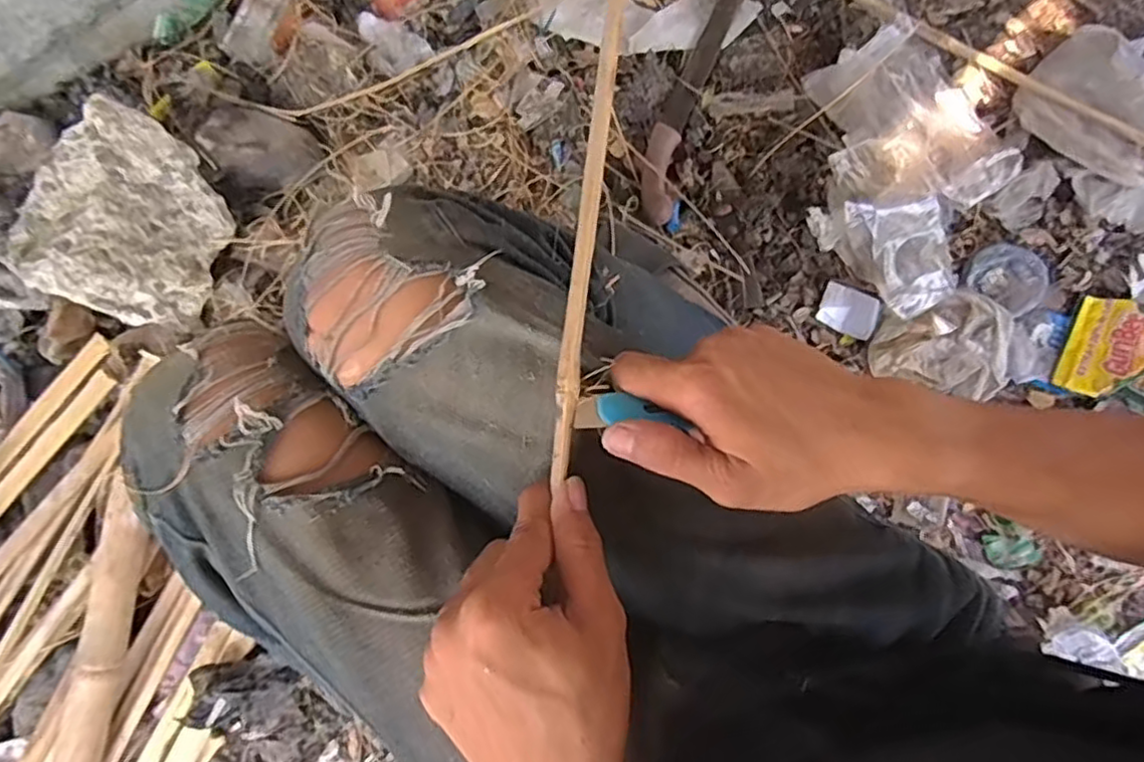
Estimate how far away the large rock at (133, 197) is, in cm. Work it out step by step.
Edges: (20, 207), (212, 295)
Real size: about 24.2 cm
Size in the image = sqrt((212 - 20)^2 + (295 - 207)^2) = 211 px
Focal length: about 670 px
Depth = focal length * real size / size in the image = 670 * 24.2 / 211 = 76.8 cm
